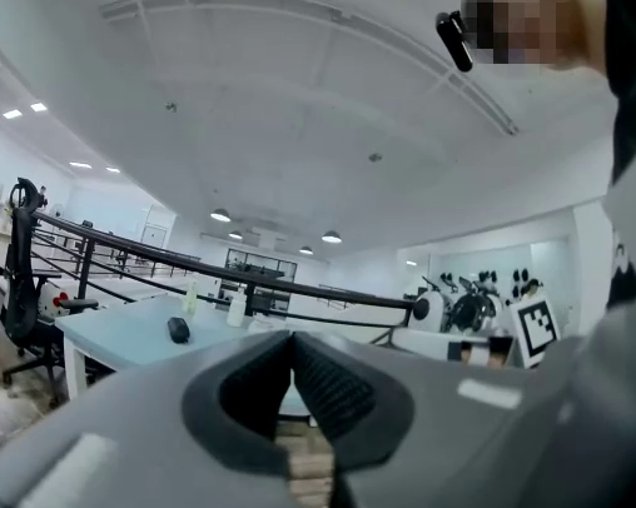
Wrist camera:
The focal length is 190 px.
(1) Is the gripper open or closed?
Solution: Slightly open, with the tips nearly together.
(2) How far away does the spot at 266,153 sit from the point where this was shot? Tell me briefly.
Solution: The spot at 266,153 sits about 11.7 ft away.
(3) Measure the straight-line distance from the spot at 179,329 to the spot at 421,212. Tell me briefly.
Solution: That's roughly 14.8 ft.
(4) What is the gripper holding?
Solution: The gripper isn't holding anything.
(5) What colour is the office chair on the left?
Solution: The office chair is black.
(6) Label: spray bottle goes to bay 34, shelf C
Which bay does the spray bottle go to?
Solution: The spray bottle goes to bay 34.
